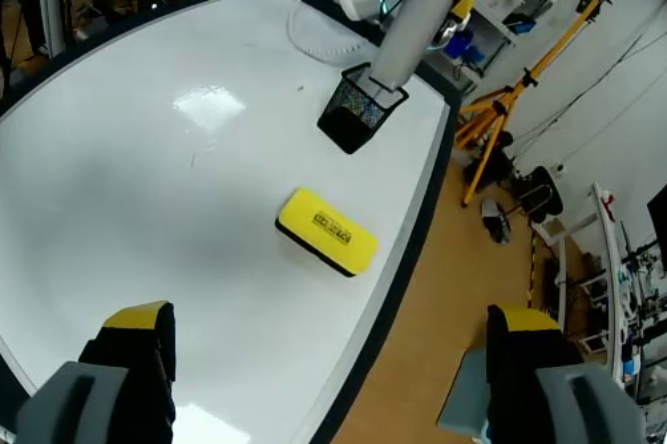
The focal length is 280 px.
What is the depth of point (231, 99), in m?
0.367
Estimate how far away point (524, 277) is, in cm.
167.3
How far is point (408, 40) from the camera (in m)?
0.270
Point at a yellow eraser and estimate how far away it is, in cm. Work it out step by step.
Position in the image: (307, 220)
Edges: (286, 204), (370, 262)
Span in the image = sqrt((370 - 286)**2 + (262 - 204)**2) = 102 px
Real span ~ 11.0 cm
Depth = focal length * real span / span in the image = 280 * 11.0 / 102 = 30.2 cm
